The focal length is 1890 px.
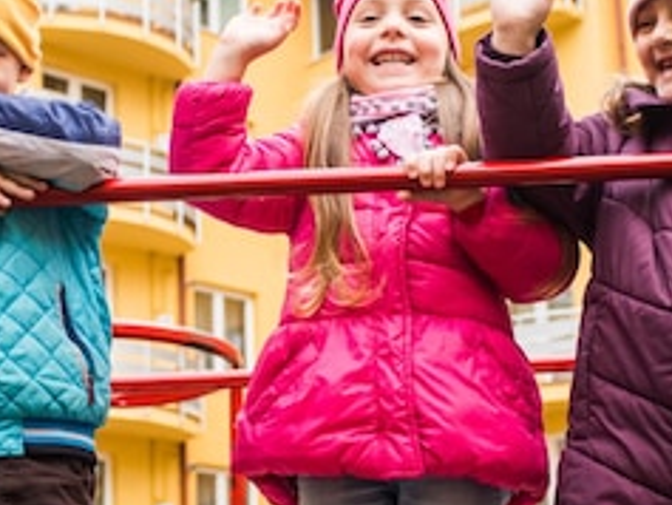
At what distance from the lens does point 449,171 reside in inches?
121

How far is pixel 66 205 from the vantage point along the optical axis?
3.25 m

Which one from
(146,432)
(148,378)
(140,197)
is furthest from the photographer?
(146,432)

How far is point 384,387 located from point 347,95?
707 mm

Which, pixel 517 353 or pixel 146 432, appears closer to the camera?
pixel 517 353

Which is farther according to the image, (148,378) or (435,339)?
(148,378)

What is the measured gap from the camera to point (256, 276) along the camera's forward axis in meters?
28.0

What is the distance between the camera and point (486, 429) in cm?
334

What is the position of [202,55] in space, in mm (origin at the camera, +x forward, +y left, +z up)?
(29083, 2049, 3029)

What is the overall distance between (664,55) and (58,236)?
1.22 m

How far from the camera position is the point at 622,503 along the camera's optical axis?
323 centimetres

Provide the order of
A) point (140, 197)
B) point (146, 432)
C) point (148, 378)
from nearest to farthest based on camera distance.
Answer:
point (140, 197) < point (148, 378) < point (146, 432)

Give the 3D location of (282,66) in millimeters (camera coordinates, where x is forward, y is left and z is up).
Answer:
(29524, 841, 2898)

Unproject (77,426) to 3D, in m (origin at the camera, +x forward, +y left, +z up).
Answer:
(3.27, 0.44, -0.30)

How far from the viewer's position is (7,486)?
10.4 feet

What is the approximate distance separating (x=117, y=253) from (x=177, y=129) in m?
22.8

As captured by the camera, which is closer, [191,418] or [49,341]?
[49,341]

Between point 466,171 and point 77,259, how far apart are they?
2.46 ft

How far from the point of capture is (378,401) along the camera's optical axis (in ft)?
11.0

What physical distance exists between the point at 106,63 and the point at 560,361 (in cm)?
2288

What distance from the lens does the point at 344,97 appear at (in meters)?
3.78

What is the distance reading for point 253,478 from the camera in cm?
354

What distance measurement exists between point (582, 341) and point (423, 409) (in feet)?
1.19
